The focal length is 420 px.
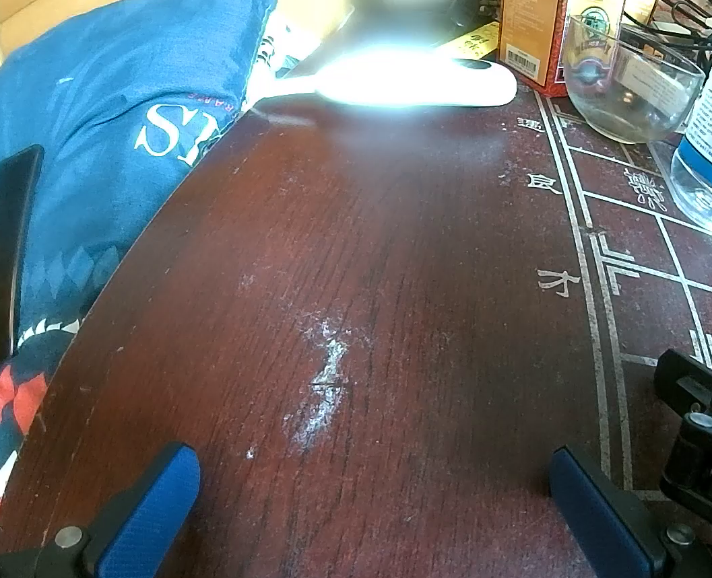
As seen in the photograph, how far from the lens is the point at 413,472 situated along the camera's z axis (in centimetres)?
11.9

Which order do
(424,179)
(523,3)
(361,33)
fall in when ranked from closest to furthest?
(424,179) → (523,3) → (361,33)

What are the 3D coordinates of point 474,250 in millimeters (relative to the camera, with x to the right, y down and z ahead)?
(54, -18, 185)

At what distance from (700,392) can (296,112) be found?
0.976ft

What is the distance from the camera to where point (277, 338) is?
155 mm

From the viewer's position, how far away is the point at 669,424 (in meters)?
0.123

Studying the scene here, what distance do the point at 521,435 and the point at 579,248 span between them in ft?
0.361

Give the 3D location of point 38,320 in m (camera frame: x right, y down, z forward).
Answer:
(-0.193, 0.013, 0.196)

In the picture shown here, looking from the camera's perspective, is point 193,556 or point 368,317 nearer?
point 193,556

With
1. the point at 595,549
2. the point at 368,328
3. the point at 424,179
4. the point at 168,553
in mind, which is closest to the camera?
the point at 595,549

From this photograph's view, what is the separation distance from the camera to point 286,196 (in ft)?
0.704

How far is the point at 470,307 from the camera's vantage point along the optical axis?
163mm

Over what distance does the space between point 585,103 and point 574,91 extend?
0.013 m

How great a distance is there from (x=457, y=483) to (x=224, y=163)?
0.220 metres

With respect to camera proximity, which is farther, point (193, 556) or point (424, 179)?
point (424, 179)

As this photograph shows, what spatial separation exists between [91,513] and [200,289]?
104 millimetres

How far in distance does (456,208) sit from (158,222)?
0.159m

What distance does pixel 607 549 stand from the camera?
0.067 m

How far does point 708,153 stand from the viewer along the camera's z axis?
18.8cm

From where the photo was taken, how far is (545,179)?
0.748ft

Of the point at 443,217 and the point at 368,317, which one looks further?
the point at 443,217

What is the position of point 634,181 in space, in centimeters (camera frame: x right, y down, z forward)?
(19.2, -8.1, 23.6)

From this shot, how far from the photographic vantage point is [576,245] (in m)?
0.189
